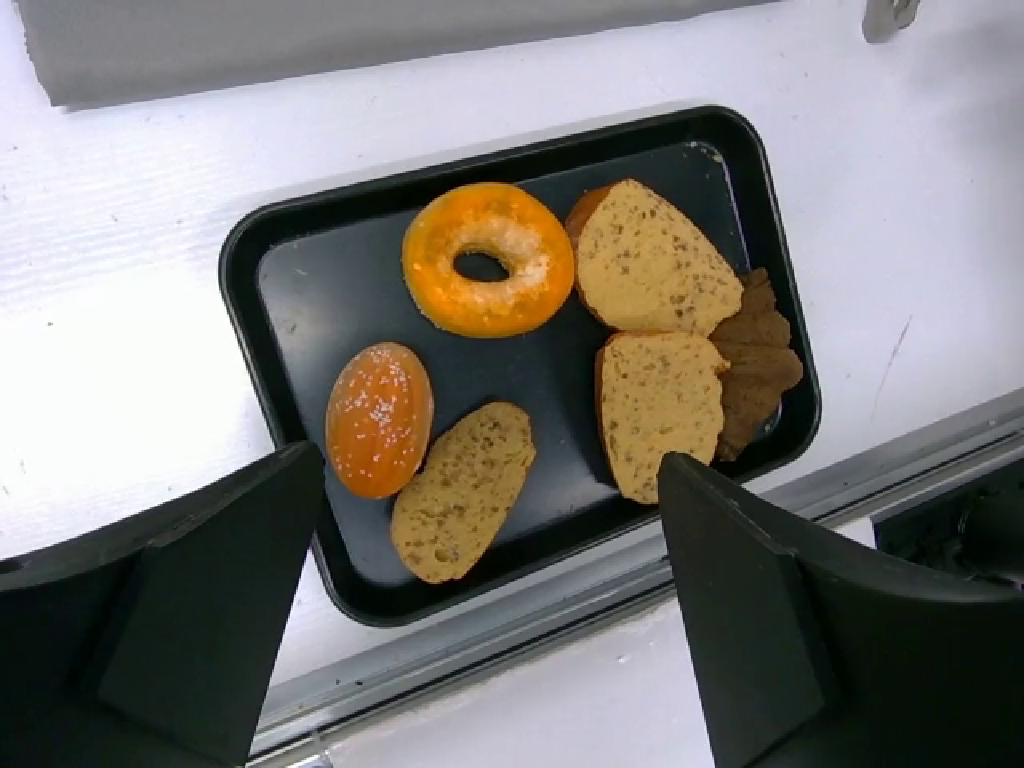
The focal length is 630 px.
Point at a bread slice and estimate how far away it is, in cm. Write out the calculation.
Location: (453, 508)
Edges: (409, 569), (521, 409)
Span in pixels = sqrt((521 - 409)^2 + (569 - 409)^2) = 195 px
Real span: about 10.9 cm
Distance from the camera = focal length * real span / span in pixels = 630 * 10.9 / 195 = 35.2 cm
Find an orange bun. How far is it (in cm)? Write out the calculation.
Location: (381, 399)
Edges: (367, 498), (390, 343)
Span in pixels = sqrt((390 - 367)^2 + (498 - 343)^2) = 157 px
Real span: about 8.4 cm
Distance from the camera = focal length * real span / span in pixels = 630 * 8.4 / 157 = 33.7 cm
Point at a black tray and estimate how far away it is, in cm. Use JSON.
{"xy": [311, 271], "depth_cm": 34.9}
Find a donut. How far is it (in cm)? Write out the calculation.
Location: (496, 220)
Edges: (402, 260), (573, 260)
Span in pixels = 573 - 402 = 171 px
Real span: about 9.6 cm
Distance from the camera = focal length * real span / span in pixels = 630 * 9.6 / 171 = 35.4 cm
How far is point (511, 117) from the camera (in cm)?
37.6
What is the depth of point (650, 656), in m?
0.420
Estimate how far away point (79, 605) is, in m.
0.068
